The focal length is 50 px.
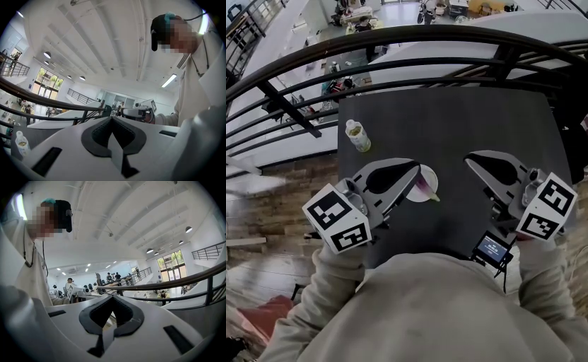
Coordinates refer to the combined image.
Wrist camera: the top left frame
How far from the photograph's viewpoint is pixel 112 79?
4.395 m

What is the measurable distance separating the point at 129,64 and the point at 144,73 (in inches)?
41.37

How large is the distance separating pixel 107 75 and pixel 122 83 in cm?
162.3

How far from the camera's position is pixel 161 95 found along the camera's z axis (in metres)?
2.807

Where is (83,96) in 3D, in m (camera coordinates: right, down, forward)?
(-2.720, 0.607, 4.787)

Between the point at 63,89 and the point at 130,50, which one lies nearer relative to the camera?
the point at 130,50

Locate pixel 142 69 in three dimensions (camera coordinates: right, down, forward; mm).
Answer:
(1519, -1078, 2390)

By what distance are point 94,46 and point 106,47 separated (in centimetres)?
76.6

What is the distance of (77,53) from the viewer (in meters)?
2.873

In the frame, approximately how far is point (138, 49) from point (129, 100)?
4173 mm

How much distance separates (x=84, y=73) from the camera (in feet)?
16.656

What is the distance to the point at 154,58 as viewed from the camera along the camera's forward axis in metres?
1.730

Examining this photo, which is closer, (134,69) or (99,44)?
(99,44)

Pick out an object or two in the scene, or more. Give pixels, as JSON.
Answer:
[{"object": "small clear bottle", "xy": [21, 143]}]

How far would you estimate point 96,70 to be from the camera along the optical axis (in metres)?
4.607

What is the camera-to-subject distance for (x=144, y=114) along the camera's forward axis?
0.175 m

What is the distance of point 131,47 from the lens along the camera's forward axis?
1.851 m

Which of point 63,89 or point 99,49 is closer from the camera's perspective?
point 99,49
